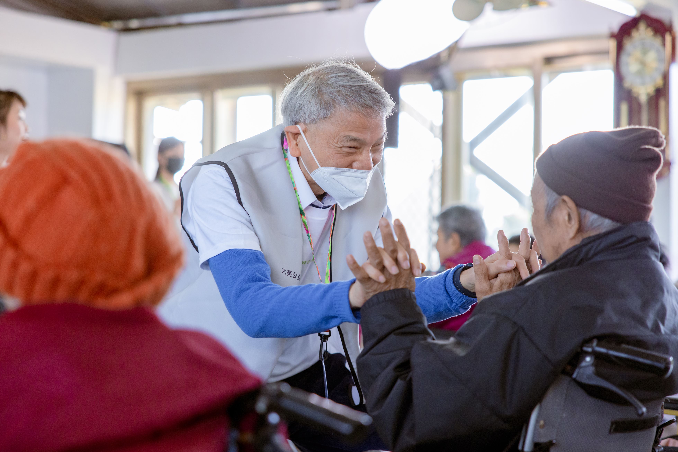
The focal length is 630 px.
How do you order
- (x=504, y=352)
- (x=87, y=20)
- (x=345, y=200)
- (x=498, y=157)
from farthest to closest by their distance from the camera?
1. (x=87, y=20)
2. (x=498, y=157)
3. (x=345, y=200)
4. (x=504, y=352)

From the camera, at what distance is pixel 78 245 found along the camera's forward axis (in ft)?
2.29

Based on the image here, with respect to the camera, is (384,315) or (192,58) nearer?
(384,315)

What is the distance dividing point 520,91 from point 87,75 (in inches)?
161

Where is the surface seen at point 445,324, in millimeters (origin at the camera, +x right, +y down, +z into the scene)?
(524, 484, 3092)

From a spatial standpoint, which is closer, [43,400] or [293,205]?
[43,400]

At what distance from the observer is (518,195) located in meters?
5.31

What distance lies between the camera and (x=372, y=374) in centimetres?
124

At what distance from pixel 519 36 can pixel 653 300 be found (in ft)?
14.1

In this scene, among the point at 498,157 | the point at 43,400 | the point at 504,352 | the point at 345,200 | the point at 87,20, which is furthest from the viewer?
the point at 87,20

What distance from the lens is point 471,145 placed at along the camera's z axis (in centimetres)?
551

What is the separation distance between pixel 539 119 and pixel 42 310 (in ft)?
16.2

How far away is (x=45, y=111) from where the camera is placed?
6.27 m

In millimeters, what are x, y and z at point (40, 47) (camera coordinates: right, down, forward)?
(-2723, -1629, 5770)

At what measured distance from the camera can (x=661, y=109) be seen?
454 cm

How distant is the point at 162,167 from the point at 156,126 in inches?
70.3

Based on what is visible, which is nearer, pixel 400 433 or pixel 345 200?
pixel 400 433

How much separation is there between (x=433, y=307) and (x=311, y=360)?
0.38 metres

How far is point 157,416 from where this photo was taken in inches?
26.0

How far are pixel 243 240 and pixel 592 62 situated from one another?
172 inches

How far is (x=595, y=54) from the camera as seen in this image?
5.00m

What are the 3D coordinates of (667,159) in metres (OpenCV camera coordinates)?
(2.33, -0.47, 4.48)

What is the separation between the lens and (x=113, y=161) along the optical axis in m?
0.76
